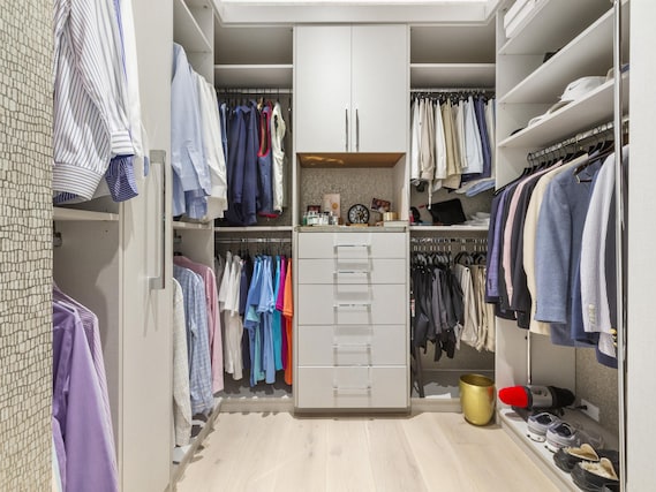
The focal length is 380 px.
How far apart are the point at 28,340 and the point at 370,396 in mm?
2082

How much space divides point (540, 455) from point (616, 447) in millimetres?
353

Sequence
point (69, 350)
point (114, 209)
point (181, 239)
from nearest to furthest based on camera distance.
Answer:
point (69, 350) → point (114, 209) → point (181, 239)

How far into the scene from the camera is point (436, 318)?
2332 mm

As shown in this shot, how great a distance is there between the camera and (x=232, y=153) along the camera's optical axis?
2.31 m

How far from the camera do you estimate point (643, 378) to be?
2.94 feet

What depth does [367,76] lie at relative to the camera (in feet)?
7.51

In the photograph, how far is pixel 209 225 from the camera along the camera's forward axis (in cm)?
211

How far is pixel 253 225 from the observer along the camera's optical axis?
253 cm

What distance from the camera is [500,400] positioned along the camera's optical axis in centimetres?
214

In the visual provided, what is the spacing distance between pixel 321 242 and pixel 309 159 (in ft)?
1.94

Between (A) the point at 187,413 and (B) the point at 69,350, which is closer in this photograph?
(B) the point at 69,350

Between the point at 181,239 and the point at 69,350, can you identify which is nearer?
the point at 69,350

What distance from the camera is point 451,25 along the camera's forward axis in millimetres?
2284

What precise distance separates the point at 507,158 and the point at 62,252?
222 cm

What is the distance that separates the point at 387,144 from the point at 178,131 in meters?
1.22

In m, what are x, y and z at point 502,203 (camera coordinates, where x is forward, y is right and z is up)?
(2.01, 0.91, 0.22)

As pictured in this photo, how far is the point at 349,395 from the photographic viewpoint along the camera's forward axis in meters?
2.24

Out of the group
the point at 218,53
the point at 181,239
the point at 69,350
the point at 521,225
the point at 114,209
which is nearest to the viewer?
the point at 69,350

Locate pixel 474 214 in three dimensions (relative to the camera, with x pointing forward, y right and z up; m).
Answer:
(2.68, 1.02, 0.22)

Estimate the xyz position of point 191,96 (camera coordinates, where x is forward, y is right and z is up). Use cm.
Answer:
(167, -60, 66)

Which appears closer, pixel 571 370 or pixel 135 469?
pixel 135 469

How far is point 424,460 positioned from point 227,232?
5.72ft
